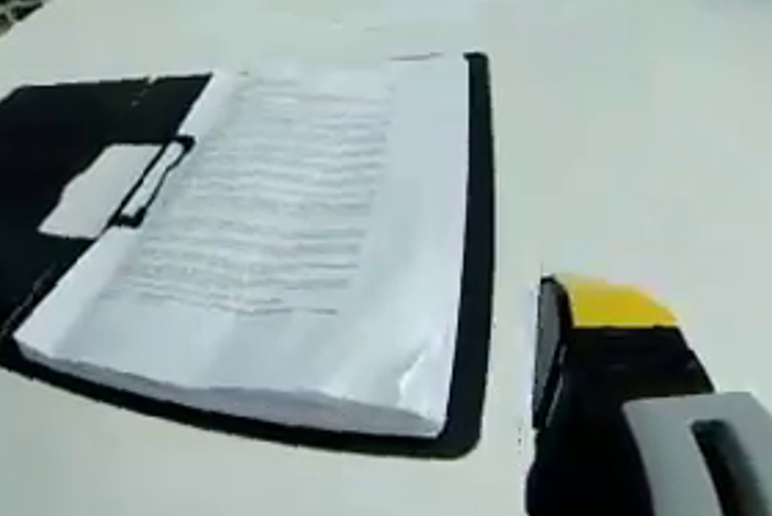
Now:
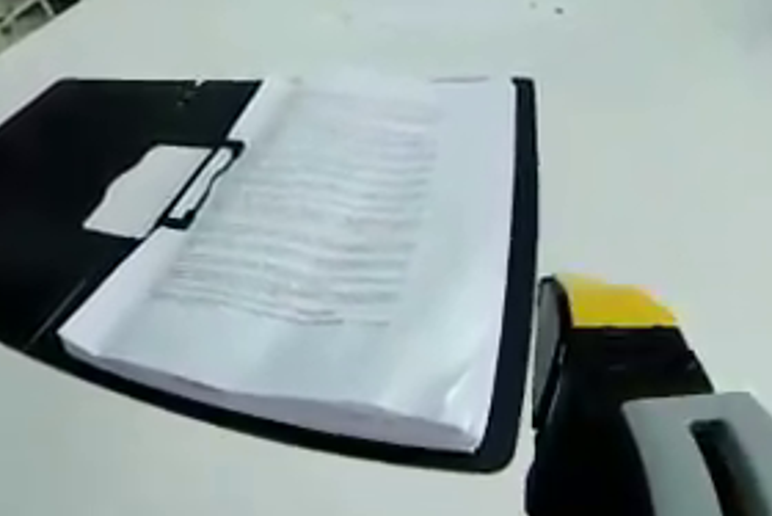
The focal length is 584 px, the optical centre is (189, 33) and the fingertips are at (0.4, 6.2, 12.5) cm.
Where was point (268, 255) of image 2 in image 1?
[219, 247]
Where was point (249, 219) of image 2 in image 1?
[200, 213]
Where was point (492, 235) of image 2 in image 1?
[445, 216]
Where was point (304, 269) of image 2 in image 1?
[255, 259]
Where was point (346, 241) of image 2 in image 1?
[297, 230]
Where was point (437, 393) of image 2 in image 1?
[391, 379]
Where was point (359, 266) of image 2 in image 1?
[310, 254]
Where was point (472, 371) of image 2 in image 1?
[427, 355]
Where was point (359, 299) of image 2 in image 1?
[310, 287]
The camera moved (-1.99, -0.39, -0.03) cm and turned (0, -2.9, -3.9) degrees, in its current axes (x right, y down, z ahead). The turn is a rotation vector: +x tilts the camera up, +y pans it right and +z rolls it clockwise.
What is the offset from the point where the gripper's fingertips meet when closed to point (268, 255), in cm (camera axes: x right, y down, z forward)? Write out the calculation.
In image 1: (219, 247)
Lens distortion: too large to triangulate
Depth ≈ 30.5 cm
Right of the camera ≈ 4.4 cm
Down from the camera ≈ 12.3 cm
Offset = (right, down, depth) - fingertips = (4.4, 12.3, 30.5) - (0.4, 6.2, 12.5) = (4.0, 6.1, 18.0) cm
Would the fingertips close on that exact spot? no
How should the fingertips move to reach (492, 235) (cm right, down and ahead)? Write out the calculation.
In image 1: (445, 216)
Lens distortion: too large to triangulate
Depth ≈ 26.6 cm
Right of the camera ≈ 16.0 cm
Down from the camera ≈ 10.7 cm
Offset = (right, down, depth) - fingertips = (16.0, 10.7, 26.6) - (0.4, 6.2, 12.5) = (15.6, 4.5, 14.1) cm
Would the fingertips close on that exact spot? no
